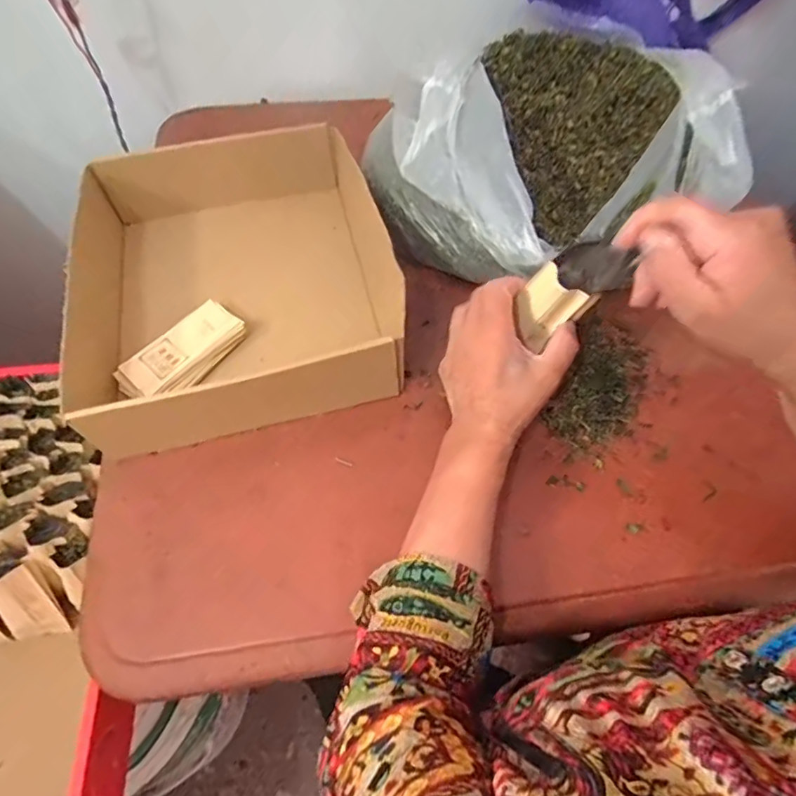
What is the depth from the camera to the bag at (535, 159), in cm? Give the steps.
Edges: (373, 192), (729, 75)
Physical size across the view ≈ 39.7 cm
Size in pixels = sqrt((729 - 373)^2 + (192 - 75)^2) = 375 px
Focal length ≈ 520 px
Depth = focal length * physical size / size in pixels = 520 * 39.7 / 375 = 55.1 cm
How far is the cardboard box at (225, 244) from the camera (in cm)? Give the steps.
Edges: (64, 292), (404, 292)
Physical size across the view ≈ 34.4 cm
Size in pixels = 404 - 64 = 340 px
Depth = focal length * physical size / size in pixels = 520 * 34.4 / 340 = 52.6 cm
